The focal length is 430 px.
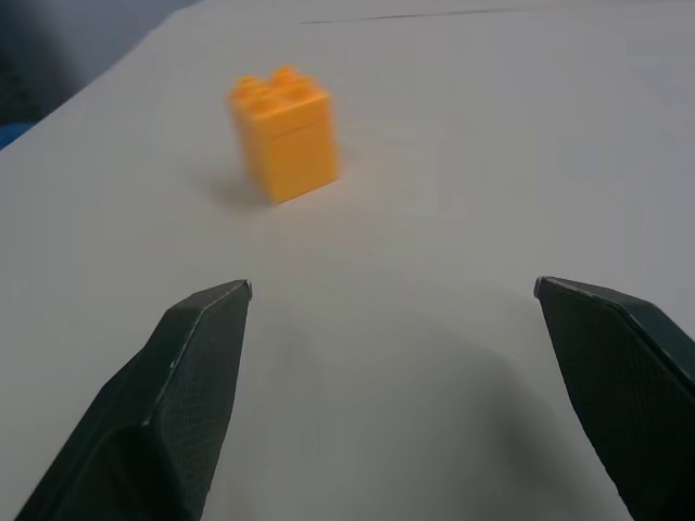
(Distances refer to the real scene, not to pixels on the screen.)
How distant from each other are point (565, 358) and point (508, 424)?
17mm

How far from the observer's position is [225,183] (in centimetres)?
18.5

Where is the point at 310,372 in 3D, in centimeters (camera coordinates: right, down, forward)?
(-0.9, 2.7, 10.3)

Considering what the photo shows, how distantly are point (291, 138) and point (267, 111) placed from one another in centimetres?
1.3

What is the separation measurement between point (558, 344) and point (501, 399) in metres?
0.016

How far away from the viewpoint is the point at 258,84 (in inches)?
6.56

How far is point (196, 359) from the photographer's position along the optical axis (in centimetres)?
6.7

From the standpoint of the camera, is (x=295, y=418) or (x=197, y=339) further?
(x=295, y=418)

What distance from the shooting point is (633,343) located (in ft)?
0.217

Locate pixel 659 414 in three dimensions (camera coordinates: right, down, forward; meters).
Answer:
(0.045, 0.022, 0.061)

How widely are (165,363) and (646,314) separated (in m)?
0.076

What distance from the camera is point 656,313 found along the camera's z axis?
70 millimetres

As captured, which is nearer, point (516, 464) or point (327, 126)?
point (516, 464)

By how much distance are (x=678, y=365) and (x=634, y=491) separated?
22 mm

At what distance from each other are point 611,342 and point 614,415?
12 mm

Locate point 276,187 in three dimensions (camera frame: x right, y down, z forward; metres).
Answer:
(-0.028, -0.029, 0.168)

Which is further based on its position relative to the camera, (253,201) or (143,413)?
(253,201)

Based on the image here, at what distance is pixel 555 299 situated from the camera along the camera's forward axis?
0.090m

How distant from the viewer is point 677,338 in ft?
0.211

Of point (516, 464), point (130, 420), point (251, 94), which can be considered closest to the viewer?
point (130, 420)

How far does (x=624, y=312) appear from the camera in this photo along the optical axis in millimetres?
69

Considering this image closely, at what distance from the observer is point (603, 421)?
0.072 metres

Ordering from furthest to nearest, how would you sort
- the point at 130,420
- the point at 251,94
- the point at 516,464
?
1. the point at 251,94
2. the point at 516,464
3. the point at 130,420
